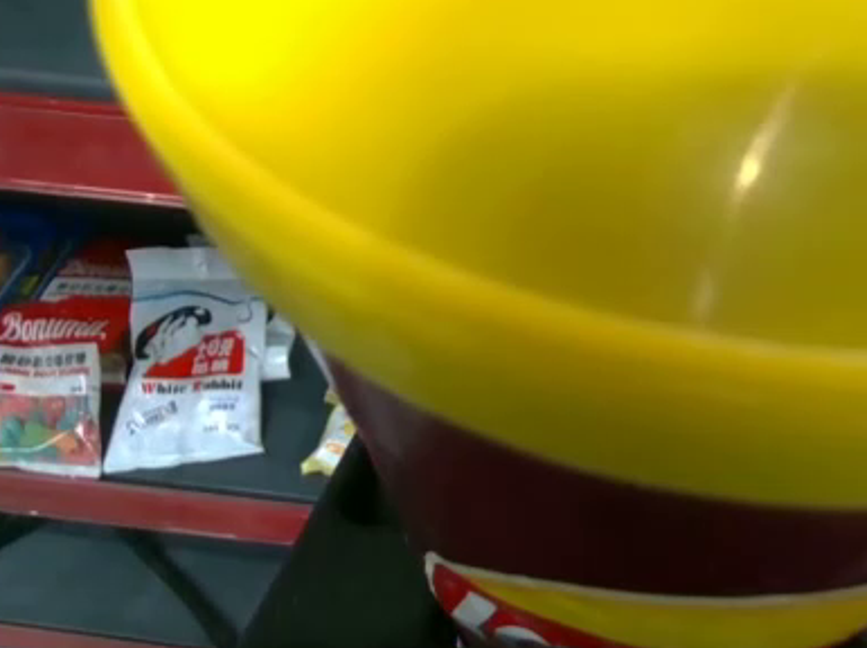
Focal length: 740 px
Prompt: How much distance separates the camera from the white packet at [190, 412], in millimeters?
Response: Estimated at 659 millimeters.

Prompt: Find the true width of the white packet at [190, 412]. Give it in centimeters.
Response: 11.4 centimeters, roughly.

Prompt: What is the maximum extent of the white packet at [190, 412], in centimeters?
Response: It's about 20.7 centimeters long.

